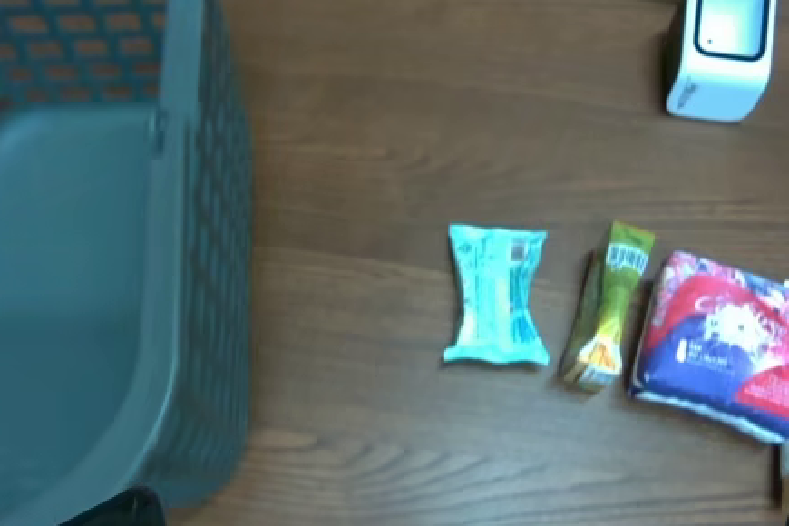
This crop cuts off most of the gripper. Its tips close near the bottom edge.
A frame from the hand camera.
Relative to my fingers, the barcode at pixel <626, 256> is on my right.
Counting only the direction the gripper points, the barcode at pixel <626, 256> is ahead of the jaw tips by 0.383m.
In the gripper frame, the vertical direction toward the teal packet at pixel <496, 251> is down.
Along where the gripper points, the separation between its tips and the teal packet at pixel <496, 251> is 0.419m.
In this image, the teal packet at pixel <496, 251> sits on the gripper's right.
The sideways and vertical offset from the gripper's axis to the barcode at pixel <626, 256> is 0.131m right and 0.098m down.
